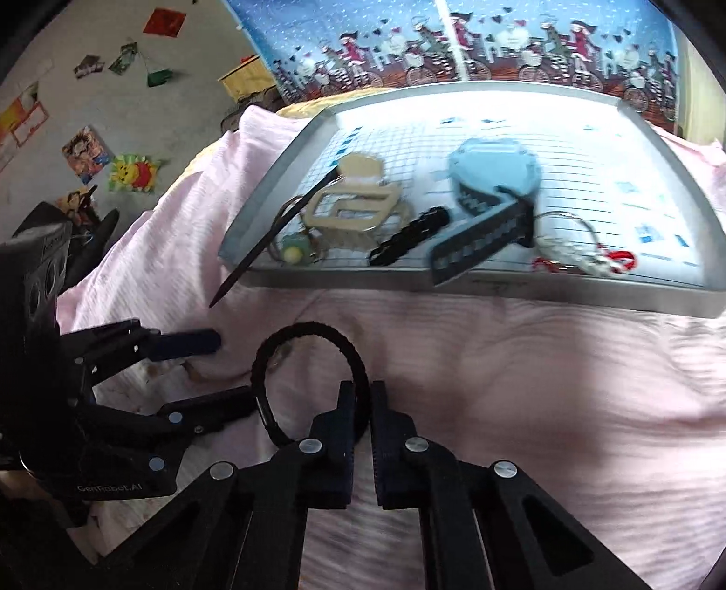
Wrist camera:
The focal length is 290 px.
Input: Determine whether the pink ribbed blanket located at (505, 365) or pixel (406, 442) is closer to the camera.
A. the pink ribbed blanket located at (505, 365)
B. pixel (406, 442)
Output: B. pixel (406, 442)
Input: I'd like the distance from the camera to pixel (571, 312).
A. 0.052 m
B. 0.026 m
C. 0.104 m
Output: C. 0.104 m
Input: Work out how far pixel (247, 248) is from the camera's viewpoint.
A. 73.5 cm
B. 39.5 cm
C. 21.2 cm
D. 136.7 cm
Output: C. 21.2 cm
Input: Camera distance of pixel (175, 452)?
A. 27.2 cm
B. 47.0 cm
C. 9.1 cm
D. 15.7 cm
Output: C. 9.1 cm
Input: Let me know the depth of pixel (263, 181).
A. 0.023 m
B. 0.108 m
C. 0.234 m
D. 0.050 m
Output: C. 0.234 m
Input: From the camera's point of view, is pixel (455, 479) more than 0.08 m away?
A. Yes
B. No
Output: B. No
